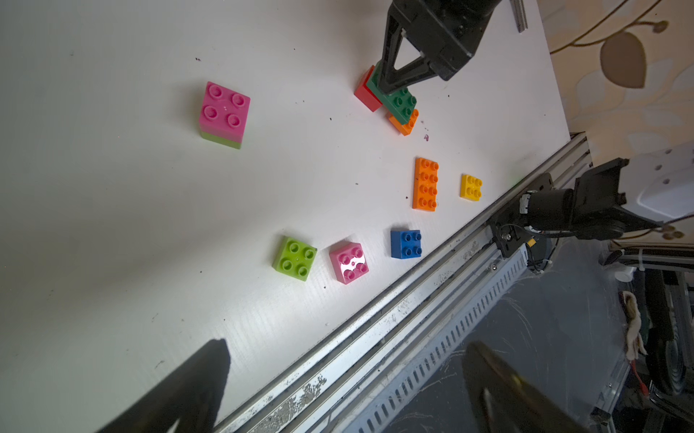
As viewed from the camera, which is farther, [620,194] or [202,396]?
[620,194]

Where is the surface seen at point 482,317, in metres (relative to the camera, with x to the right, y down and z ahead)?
(0.208, 0.144, 0.364)

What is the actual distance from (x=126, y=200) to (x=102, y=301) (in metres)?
0.072

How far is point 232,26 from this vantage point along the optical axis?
0.741 feet

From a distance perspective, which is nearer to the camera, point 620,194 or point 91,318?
point 91,318

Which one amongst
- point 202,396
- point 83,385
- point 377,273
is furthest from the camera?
point 377,273

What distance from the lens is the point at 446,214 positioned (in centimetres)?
34.3

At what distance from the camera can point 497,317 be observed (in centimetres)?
38.0

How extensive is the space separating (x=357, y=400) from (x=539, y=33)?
0.674 metres

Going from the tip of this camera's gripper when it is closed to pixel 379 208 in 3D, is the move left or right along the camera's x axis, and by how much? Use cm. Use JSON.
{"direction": "right", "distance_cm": 4.3}

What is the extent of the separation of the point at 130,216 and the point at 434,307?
1.111 feet

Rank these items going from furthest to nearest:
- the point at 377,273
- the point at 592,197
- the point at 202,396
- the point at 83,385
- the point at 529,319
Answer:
the point at 529,319 → the point at 592,197 → the point at 377,273 → the point at 83,385 → the point at 202,396

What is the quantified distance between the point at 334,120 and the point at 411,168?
11.8cm

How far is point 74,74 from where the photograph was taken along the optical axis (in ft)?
0.581

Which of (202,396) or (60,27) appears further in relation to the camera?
(60,27)

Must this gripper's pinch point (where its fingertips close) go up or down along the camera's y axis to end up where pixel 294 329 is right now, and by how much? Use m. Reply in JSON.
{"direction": "down", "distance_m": 0.057}

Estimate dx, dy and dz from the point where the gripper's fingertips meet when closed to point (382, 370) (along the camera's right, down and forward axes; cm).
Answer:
(4.5, 12.0, 18.8)

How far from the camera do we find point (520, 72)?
17.23 inches

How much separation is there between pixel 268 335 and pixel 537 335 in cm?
46.8

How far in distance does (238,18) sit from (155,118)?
0.118m

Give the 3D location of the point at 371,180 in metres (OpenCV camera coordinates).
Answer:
(0.032, -0.040, 0.288)

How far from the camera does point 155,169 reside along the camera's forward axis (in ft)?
0.646

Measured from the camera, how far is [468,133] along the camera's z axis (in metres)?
0.368

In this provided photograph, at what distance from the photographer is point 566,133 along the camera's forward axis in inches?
19.99

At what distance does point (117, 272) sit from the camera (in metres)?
0.184

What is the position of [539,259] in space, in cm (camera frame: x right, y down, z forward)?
(35.6, 7.5, 43.9)

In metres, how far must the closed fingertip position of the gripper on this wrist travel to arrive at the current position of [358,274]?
0.164
